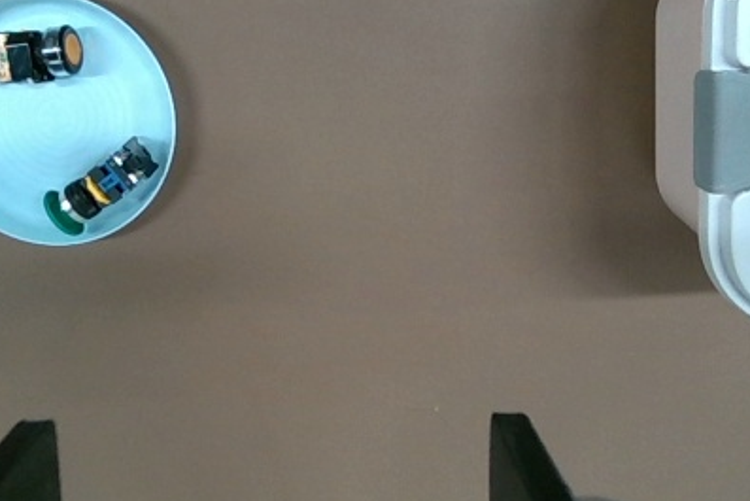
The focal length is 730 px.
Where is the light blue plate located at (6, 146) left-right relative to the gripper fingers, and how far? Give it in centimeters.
22.7 centimeters left

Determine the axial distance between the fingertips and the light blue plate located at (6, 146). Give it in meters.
0.381 meters

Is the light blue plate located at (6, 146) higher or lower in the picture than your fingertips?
higher

